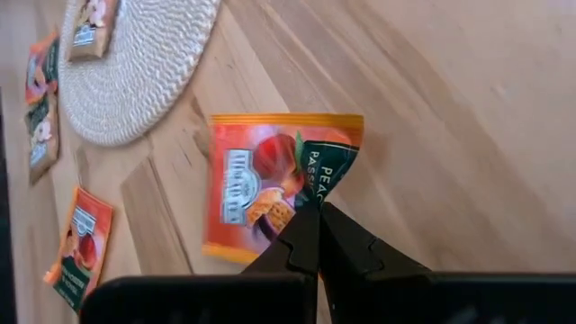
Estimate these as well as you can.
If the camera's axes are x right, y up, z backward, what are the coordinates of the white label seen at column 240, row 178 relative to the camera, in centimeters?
(-2.3, -0.7, -12.6)

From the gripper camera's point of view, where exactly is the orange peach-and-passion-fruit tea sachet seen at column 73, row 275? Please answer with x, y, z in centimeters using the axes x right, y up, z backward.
(-15.7, -8.1, -20.4)

